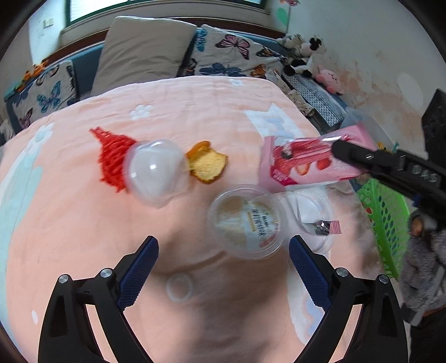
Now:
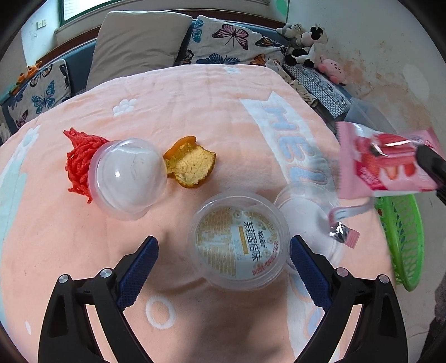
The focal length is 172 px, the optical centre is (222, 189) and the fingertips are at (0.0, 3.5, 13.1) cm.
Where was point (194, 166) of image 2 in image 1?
[208, 166]
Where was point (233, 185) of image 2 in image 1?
[242, 181]
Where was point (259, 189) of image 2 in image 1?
[262, 184]
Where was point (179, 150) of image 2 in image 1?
[197, 152]
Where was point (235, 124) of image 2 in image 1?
[240, 132]
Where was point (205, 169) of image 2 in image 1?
[218, 168]
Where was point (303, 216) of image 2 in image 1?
[299, 208]
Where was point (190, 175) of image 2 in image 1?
[205, 173]
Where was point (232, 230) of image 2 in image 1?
[243, 215]
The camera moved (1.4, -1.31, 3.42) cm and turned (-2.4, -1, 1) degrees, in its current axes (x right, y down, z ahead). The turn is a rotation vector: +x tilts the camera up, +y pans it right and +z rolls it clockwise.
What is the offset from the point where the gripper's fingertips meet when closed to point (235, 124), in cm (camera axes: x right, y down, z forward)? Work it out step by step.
Same point in image 1: (240, 132)
Lens distortion: small
Corrected for the turn = (240, 132) rotated by (2.4, 1, -1) degrees = (242, 123)
Parallax in x = 242 - 235 = 7 px, too small to triangulate
Estimated depth ≈ 20.8 cm
Right of the camera ≈ 1.6 cm
Down from the camera ≈ -8.3 cm
Offset = (right, down, depth) - fingertips = (1.6, -8.3, 20.8) - (0.0, 3.5, 13.1) = (1.6, -11.8, 7.7) cm
Between the fingers? no
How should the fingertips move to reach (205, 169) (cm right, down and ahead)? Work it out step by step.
Same point in image 1: (218, 168)
Lens distortion: small
Corrected for the turn = (218, 168) rotated by (2.4, 1, -1) degrees = (221, 161)
Parallax in x = 221 - 205 = 16 px
Pixels from centre = 221 - 222 = -1 px
Depth = (focal length * move right - pixels from centre * move ahead) / parallax = (172 * 1.4 - (-1) * 3.42) / 16 = (240.8 - (-3.42)) / 16 = 244.22 / 16 = 15.3 cm
Right of the camera = (x - centre x) * depth / focal length = (205 - 222) * 15.3 / 172 = -1.5 cm
Down from the camera = (y - centre y) * depth / focal length = (169 - 189) * 15.3 / 172 = -1.8 cm
Offset = (right, down, depth) - fingertips = (-1.5, -1.8, 15.3) - (0.0, 3.5, 13.1) = (-1.5, -5.3, 2.2) cm
Between the fingers? no
